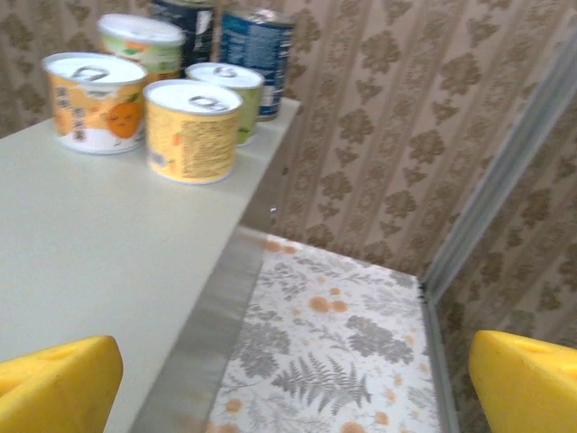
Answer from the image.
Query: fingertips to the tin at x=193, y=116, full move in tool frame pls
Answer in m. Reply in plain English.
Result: To get to the tin at x=193, y=116: 0.071 m left, 0.029 m up and 0.195 m forward.
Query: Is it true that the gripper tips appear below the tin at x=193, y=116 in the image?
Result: Yes.
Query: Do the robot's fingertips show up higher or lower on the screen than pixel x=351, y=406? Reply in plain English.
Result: The robot's fingertips are higher in the photo.
